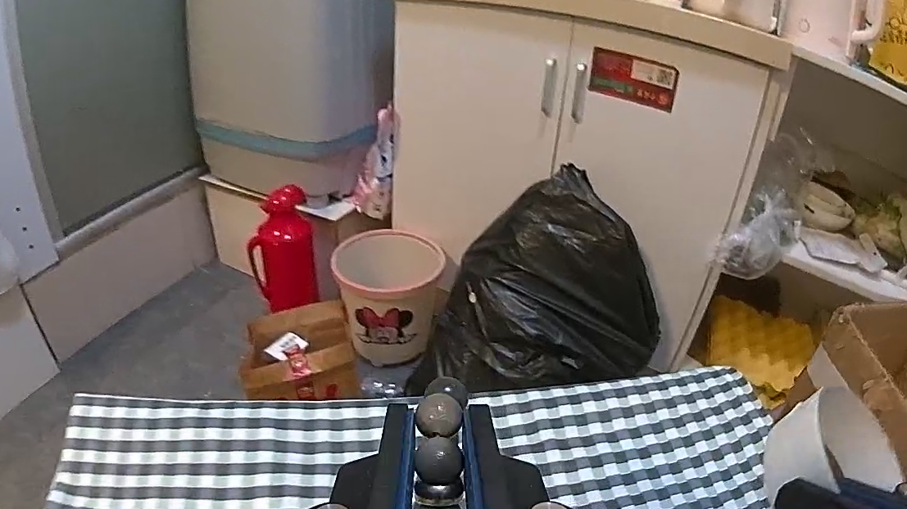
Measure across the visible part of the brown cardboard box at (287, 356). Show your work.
Physical size ≈ 18.8 cm
Endpoints: (240, 364), (352, 347)
Apparent size = √((352 - 240)² + (364 - 347)²) = 113 px
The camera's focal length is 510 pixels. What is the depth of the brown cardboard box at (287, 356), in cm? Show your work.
Depth = focal length · physical size / apparent size = 510 · 18.8 / 113 = 84.8 cm
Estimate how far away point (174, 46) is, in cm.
104.8
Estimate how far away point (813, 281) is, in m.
1.07
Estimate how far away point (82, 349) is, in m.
1.10
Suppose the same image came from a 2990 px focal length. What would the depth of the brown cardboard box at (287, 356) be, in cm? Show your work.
Depth = focal length · physical size / apparent size = 2990 · 18.8 / 113 = 497.5 cm
